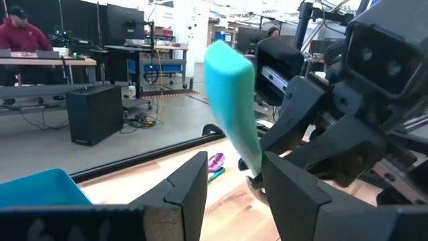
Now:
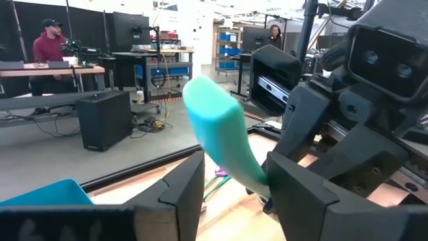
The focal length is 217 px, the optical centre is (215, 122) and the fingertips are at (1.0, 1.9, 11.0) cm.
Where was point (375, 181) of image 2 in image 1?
[357, 169]
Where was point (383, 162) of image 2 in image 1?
[365, 151]
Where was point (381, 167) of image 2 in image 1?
[363, 155]
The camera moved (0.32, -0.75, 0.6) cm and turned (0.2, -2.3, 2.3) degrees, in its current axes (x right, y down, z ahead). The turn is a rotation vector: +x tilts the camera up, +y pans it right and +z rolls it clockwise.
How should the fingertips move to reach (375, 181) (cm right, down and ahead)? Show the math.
In image 1: (357, 169)
Lens distortion: small
With the camera's turn undone = (357, 169) rotated by (-0.2, 2.3, -2.3) degrees = (372, 165)
Parallax in y = 165 - 181 = -16 px
Pixels from centre = 165 - 122 = 43 px
Depth = (focal length * move down - pixels from centre * move ahead) / parallax = (217 * (-0.75) - 43 * 0.6) / (-16) = (-162.75 - 25.8) / (-16) = -188.55 / (-16) = 11.8 cm
Right of the camera = (x - centre x) * depth / focal length = (375 - 215) * 11.8 / 217 = 8.7 cm
Down from the camera = (y - centre y) * depth / focal length = (181 - 122) * 11.8 / 217 = 3.2 cm
From the fingertips = (right, down, depth) - fingertips = (8.7, 3.2, 11.8) - (1.0, 1.9, 11.0) = (7.7, 1.3, 0.8) cm
Would the fingertips close on that exact spot? no
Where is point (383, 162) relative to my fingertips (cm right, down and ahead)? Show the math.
In image 1: (365, 151)
Lens distortion: small
With the camera's turn undone = (365, 151) rotated by (-0.2, 2.3, -2.3) degrees = (379, 146)
Parallax in y = 146 - 162 = -16 px
Pixels from centre = 146 - 122 = 24 px
Depth = (focal length * move down - pixels from centre * move ahead) / parallax = (217 * (-0.75) - 24 * 0.6) / (-16) = (-162.75 - 14.4) / (-16) = -177.15 / (-16) = 11.1 cm
Right of the camera = (x - centre x) * depth / focal length = (383 - 215) * 11.1 / 217 = 8.6 cm
Down from the camera = (y - centre y) * depth / focal length = (162 - 122) * 11.1 / 217 = 2.0 cm
From the fingertips = (right, down, depth) - fingertips = (8.6, 2.0, 11.1) - (1.0, 1.9, 11.0) = (7.6, 0.1, 0.1) cm
Would the fingertips close on that exact spot? no
